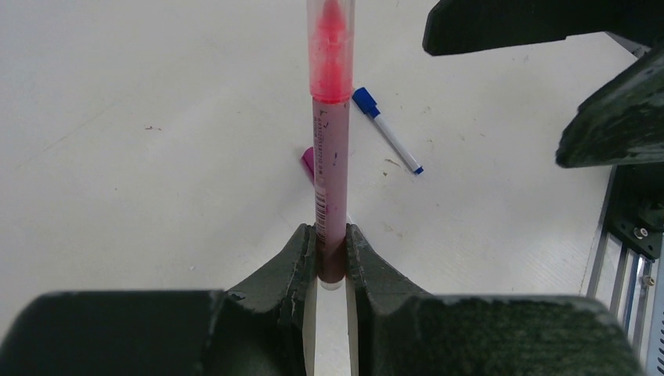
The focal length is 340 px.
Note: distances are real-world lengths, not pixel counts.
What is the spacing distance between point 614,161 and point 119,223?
271mm

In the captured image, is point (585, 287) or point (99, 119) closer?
point (99, 119)

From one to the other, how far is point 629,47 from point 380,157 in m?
0.56

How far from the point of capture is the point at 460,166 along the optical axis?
353 mm

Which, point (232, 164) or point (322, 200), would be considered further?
point (232, 164)

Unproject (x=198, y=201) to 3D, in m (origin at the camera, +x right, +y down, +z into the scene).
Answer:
(-0.106, 0.008, 0.260)

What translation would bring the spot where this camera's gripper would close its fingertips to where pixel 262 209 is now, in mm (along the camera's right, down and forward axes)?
(-58, -3, 124)

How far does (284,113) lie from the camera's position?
0.31 meters

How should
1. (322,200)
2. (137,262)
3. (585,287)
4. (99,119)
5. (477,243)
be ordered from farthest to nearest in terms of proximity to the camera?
(585,287), (477,243), (99,119), (137,262), (322,200)

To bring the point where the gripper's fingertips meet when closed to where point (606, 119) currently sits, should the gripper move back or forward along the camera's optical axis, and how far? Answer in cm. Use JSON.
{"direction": "back", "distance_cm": 8.9}

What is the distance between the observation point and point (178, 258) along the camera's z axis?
9.49 inches

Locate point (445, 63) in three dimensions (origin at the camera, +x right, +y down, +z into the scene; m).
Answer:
(0.130, -0.154, 0.407)

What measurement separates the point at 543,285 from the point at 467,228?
95 mm

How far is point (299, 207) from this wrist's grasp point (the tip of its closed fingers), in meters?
0.14

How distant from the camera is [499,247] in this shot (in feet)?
1.08

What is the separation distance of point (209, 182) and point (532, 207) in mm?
325

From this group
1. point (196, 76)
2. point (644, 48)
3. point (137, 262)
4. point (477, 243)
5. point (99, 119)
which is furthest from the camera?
point (644, 48)

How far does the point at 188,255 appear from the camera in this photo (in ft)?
0.80

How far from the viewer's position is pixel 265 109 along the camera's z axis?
30.9cm

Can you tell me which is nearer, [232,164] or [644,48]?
[232,164]

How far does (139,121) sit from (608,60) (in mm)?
651

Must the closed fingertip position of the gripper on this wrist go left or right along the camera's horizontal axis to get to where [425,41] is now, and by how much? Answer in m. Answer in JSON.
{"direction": "right", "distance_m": 0.029}

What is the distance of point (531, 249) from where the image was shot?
340mm

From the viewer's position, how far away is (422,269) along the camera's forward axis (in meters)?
0.30

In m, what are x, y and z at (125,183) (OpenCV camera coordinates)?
(-0.156, -0.005, 0.249)

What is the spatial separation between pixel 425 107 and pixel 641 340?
32.2cm

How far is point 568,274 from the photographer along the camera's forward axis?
343 millimetres
